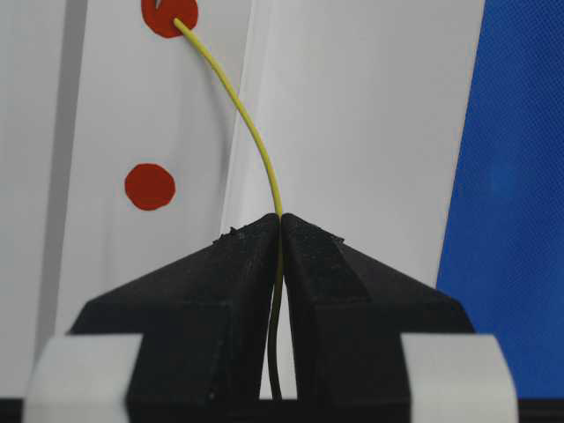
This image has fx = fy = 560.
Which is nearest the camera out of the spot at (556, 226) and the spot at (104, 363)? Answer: the spot at (104, 363)
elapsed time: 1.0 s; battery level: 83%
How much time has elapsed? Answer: 1.0 s
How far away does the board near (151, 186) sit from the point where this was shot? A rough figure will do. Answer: roughly 193 mm
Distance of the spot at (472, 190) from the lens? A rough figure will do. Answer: roughly 222 mm
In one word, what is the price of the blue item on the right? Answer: Unknown
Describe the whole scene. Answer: A thin yellow strand curves down from a red round spot and runs between the black fingers of a gripper. Behind it are white, flat surfaces with another red spot on the left. A blue, textured surface fills the right side.
